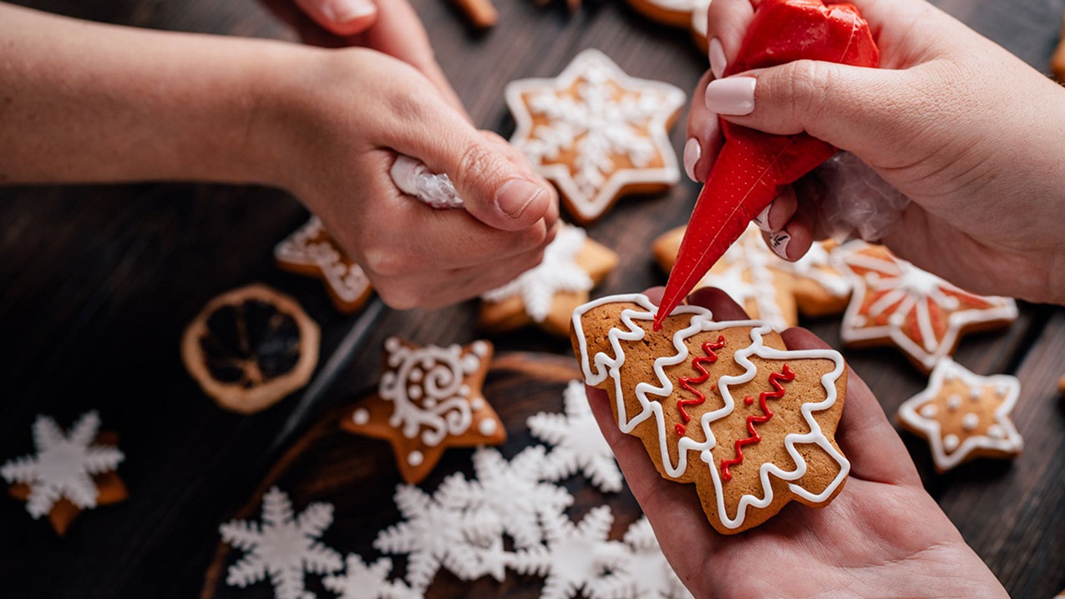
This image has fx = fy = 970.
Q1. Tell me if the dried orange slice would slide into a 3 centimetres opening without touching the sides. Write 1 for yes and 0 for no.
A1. 0

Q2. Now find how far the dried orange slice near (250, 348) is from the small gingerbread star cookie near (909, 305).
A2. approximately 26.4 centimetres

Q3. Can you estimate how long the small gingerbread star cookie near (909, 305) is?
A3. approximately 7.2 centimetres

